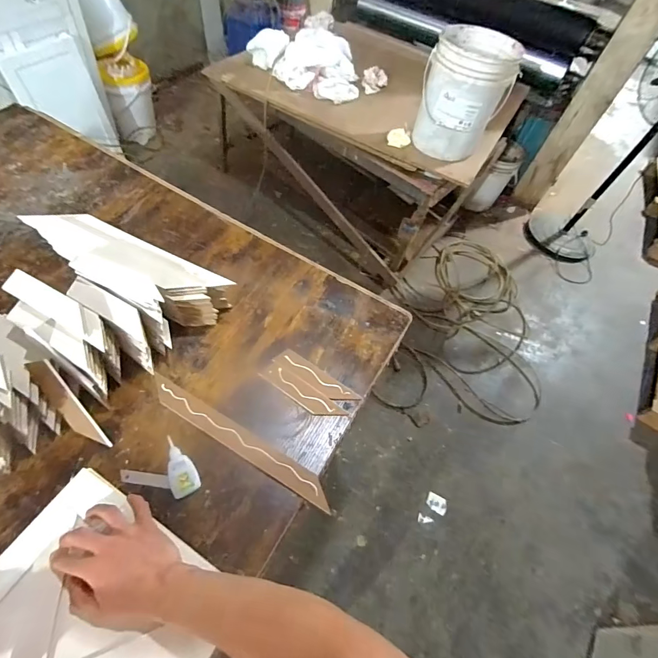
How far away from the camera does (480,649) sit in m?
1.27

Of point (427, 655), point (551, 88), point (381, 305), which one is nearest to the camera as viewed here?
point (381, 305)

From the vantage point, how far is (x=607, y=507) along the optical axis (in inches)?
58.41

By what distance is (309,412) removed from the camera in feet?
2.15

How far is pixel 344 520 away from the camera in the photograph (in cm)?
135.9

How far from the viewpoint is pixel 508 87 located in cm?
140.0

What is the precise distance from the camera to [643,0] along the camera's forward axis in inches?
67.93

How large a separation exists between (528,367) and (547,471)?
486 mm

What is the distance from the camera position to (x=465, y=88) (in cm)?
137.1

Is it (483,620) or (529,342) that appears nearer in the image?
(483,620)

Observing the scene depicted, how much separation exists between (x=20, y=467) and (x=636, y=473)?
1.94m

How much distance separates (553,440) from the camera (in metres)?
1.65

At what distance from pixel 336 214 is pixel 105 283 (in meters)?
1.38

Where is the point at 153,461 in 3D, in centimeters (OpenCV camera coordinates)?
(-27.9, 20.8, 59.7)

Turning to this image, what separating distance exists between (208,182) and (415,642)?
2.50 metres

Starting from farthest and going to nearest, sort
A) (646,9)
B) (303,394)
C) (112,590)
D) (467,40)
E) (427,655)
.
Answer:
(646,9)
(467,40)
(427,655)
(303,394)
(112,590)

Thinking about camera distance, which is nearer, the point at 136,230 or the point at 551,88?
the point at 136,230

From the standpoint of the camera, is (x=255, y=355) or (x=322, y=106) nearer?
(x=255, y=355)

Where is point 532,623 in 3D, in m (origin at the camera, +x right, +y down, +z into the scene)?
(0.690, 1.002, 1.357)

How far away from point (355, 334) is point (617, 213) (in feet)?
7.69

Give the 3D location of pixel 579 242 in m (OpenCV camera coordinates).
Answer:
(1.518, -0.532, 2.418)

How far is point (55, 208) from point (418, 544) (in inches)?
59.85

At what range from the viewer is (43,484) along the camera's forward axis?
1.804 feet
